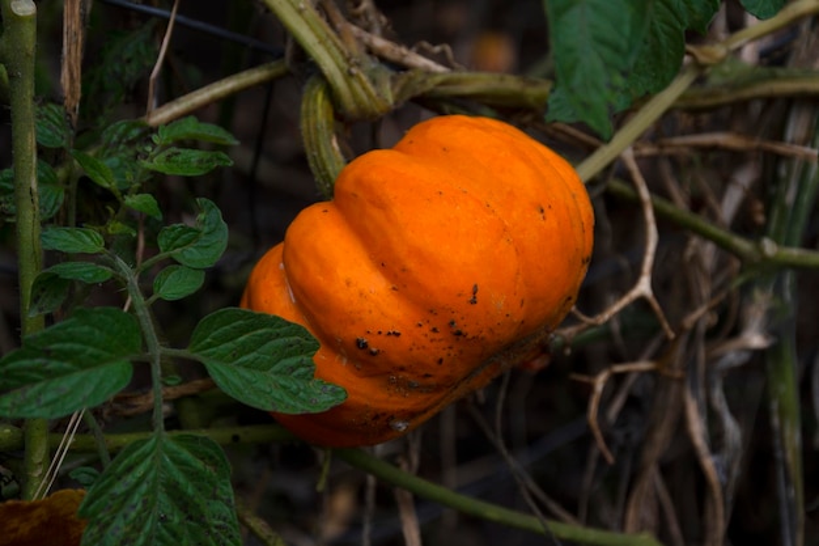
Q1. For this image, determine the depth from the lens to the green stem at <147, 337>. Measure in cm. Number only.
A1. 33

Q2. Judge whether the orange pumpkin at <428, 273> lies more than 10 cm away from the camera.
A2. Yes.

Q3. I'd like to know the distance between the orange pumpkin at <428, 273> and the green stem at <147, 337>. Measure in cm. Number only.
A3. 7

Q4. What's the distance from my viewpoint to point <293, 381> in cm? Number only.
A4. 33

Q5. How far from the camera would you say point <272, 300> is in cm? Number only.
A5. 37

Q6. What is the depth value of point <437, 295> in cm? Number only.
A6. 36

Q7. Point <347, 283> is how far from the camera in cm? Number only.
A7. 36

